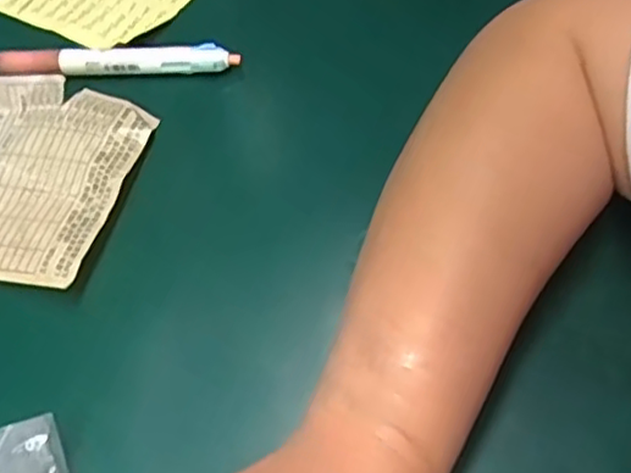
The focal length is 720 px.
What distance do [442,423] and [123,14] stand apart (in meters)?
0.309

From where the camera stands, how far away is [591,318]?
288mm

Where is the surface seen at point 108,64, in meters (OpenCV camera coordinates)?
(-0.110, -0.091, 0.387)

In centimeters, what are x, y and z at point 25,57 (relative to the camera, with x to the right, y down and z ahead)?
(-15.3, -9.4, 38.8)

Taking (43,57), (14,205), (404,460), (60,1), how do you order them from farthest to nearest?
1. (60,1)
2. (43,57)
3. (14,205)
4. (404,460)

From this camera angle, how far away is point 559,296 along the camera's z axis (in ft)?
0.962

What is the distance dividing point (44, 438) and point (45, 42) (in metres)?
0.251

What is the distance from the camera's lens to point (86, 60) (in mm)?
388

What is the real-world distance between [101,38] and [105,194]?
0.395 feet

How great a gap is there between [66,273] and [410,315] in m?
0.154

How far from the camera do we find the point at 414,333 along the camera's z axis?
240 mm

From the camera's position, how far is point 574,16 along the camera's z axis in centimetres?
27.0

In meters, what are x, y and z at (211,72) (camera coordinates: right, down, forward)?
(-0.055, -0.087, 0.385)

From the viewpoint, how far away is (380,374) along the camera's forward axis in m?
0.238

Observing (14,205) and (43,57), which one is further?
(43,57)

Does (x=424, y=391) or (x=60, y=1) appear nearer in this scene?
(x=424, y=391)

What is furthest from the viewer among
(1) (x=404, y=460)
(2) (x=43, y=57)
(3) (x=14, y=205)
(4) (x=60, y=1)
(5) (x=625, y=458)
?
(4) (x=60, y=1)

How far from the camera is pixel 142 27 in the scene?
16.26 inches

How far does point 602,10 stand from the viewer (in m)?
0.268

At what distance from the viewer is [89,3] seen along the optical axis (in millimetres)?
431

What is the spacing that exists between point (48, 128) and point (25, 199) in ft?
0.132

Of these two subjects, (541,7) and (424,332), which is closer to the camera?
(424,332)

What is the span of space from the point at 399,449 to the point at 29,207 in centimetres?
21.1
